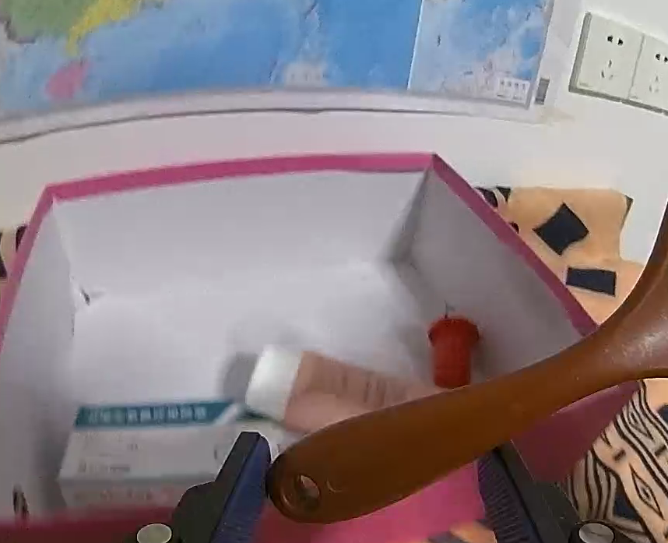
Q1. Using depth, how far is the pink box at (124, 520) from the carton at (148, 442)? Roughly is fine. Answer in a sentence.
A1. The distance is about 104 millimeters.

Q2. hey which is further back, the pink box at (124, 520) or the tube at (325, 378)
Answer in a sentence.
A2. The tube sits farther back.

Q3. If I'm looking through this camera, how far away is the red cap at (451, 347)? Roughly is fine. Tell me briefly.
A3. 313 millimeters from the camera.

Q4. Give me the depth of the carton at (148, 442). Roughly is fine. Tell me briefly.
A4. 228 millimeters or so.

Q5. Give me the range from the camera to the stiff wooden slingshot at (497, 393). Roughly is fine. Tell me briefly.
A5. 88 millimeters from the camera.

